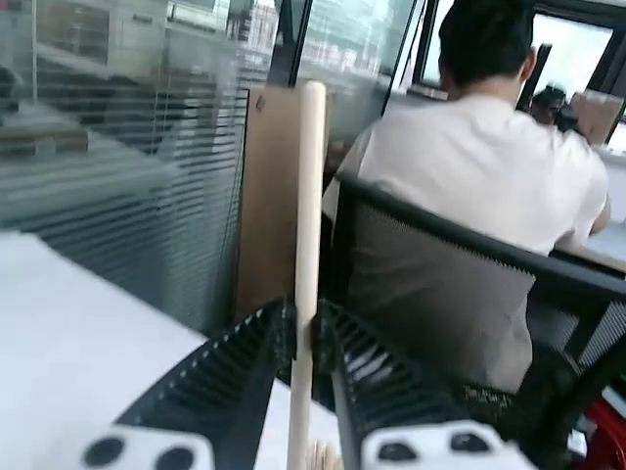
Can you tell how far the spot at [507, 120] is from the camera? 71.1 centimeters
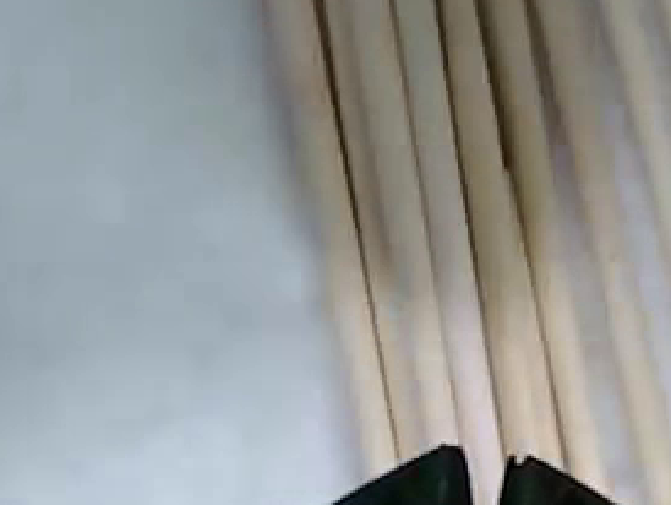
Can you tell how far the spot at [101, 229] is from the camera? 17.0 centimeters
